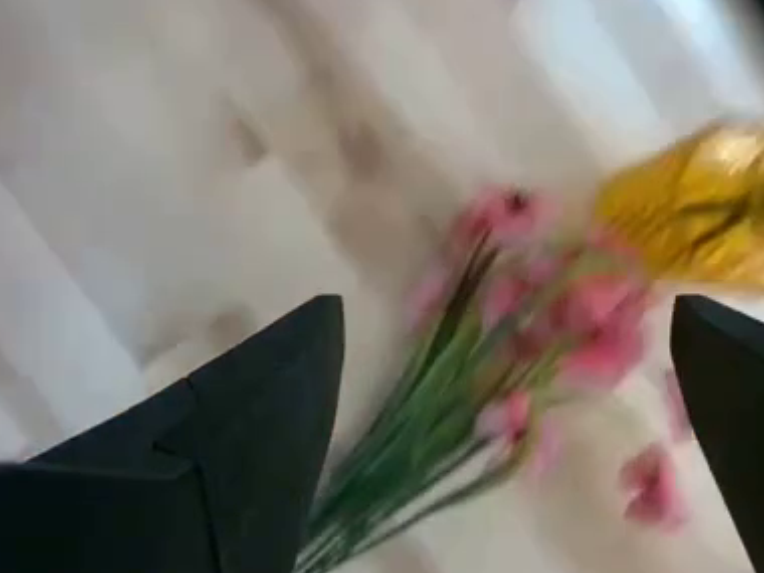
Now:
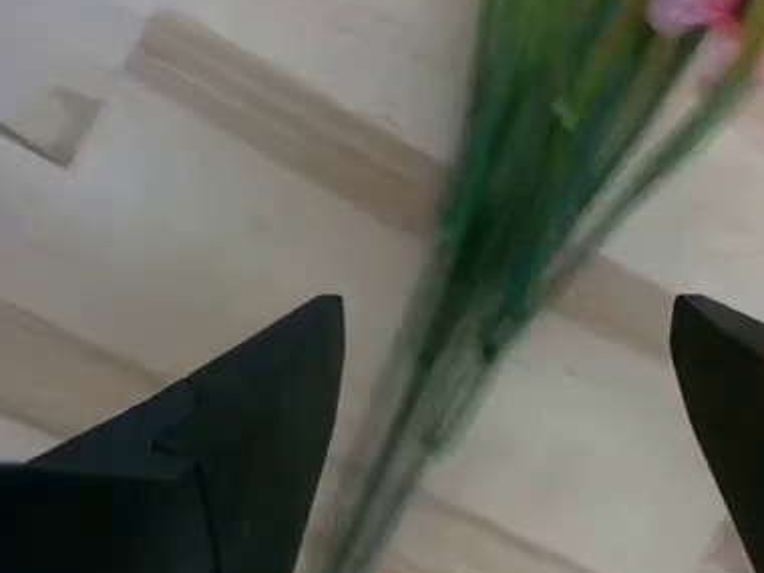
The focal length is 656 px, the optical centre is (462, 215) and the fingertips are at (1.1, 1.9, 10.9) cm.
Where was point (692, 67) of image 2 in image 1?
[487, 450]
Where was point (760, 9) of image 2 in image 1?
[527, 438]
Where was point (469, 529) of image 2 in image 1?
out of view
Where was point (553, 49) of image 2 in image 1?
[425, 417]
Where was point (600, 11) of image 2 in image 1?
[452, 407]
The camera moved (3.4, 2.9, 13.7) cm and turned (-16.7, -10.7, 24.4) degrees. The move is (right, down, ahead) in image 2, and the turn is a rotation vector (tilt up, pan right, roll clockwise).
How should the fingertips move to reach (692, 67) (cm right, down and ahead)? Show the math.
Match in image 1: (487, 450)
Lens distortion: small
Without the rotation = (487, 450) rotated by (16.7, 10.7, -24.4) degrees = (659, 203)
Disparity in y = 203 - 67 = 136 px
Pixels from centre = 203 - 215 = -12 px
Depth = (focal length * move down - pixels from centre * move ahead) / disparity = (656 * 2.9 - (-12) * 13.7) / 136 = (1902.4 - (-164.4)) / 136 = 2066.8 / 136 = 15.2 cm
Right of the camera = (x - centre x) * depth / focal length = (692 - 462) * 15.2 / 656 = 5.3 cm
Down from the camera = (y - centre y) * depth / focal length = (67 - 215) * 15.2 / 656 = -3.4 cm
From the fingertips = (right, down, depth) - fingertips = (5.3, -3.4, 15.2) - (1.1, 1.9, 10.9) = (4.2, -5.3, 4.3) cm
Between the fingers? no
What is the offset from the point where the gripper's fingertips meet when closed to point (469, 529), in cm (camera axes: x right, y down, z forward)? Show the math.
Match in image 1: out of view, so can't triangulate
Depth by eye: about 16.2 cm
Right of the camera = (x - centre x) * depth / focal length = (469 - 462) * 16.2 / 656 = 0.2 cm
Down from the camera = (y - centre y) * depth / focal length = (529 - 215) * 16.2 / 656 = 7.8 cm
From the fingertips = (right, down, depth) - fingertips = (0.2, 7.8, 16.2) - (1.1, 1.9, 10.9) = (-0.9, 5.9, 5.3) cm
Between the fingers? no
